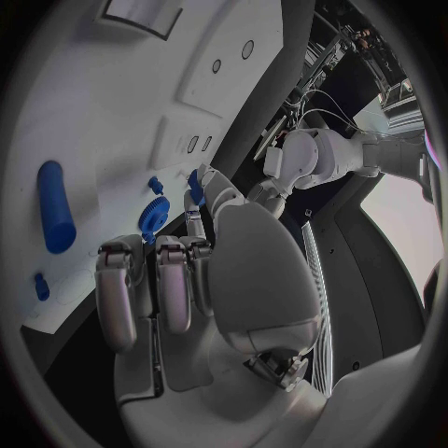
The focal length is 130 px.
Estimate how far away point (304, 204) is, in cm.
268.8
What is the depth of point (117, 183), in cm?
9.7
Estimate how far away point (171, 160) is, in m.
0.143
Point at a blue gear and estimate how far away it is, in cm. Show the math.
Pixel: (154, 215)
Endpoints: (141, 229), (168, 202)
Apparent size = √((168 − 141)² + (229 − 202)²) = 38 px
Actual size ≈ 5.8 cm
Distance from the camera = focal length × actual size / apparent size = 130 × 5.8 / 38 = 19.8 cm
